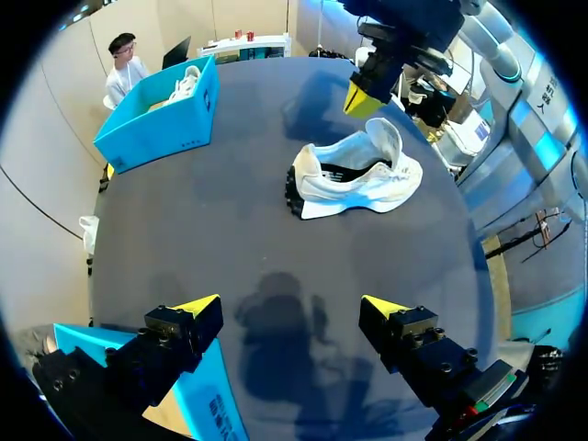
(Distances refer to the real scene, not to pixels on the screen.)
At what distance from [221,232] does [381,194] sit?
0.283 metres

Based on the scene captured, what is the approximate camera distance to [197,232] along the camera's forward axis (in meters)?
0.317

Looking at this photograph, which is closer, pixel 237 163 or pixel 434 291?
pixel 434 291

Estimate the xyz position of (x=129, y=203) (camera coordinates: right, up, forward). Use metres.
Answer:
(-0.384, 0.051, 0.336)

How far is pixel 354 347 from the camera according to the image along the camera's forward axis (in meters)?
0.251

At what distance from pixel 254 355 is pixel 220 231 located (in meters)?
0.213

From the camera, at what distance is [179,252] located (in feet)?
0.987

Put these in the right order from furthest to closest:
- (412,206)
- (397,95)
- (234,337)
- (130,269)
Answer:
(397,95) → (412,206) → (130,269) → (234,337)

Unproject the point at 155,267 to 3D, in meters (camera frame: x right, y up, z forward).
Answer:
(-0.249, -0.078, 0.285)

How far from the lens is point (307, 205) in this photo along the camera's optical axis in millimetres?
312

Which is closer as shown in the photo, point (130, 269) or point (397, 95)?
point (130, 269)

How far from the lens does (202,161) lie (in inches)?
15.20

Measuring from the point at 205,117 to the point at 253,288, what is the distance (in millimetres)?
384

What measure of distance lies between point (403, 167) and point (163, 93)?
81.4 cm

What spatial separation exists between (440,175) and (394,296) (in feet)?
1.221

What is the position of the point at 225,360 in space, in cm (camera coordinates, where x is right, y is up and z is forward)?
(-10.3, -20.9, 23.3)

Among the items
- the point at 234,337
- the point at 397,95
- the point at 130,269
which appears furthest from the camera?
the point at 397,95

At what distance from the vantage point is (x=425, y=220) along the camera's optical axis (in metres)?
0.350

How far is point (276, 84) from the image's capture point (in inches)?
21.57

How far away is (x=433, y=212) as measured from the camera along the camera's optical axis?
14.14 inches

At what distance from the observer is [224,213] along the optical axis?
0.335 meters

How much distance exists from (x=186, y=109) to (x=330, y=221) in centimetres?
36.5

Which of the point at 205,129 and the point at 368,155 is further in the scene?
the point at 205,129
